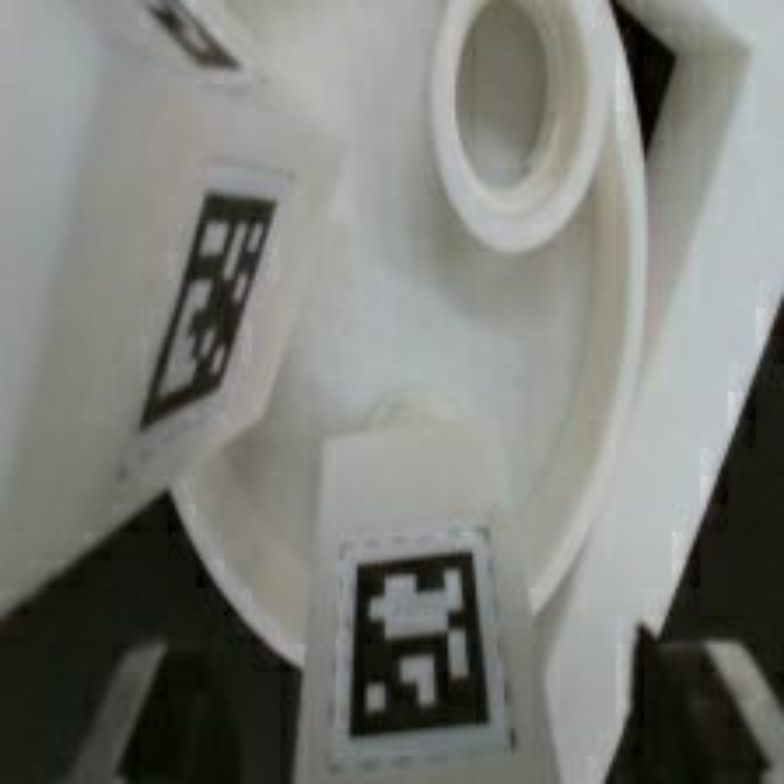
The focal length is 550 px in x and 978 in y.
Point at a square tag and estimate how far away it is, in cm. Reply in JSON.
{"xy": [421, 666], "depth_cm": 8.4}
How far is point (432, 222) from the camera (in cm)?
12.8
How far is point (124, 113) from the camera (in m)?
0.051
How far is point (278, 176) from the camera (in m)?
0.086
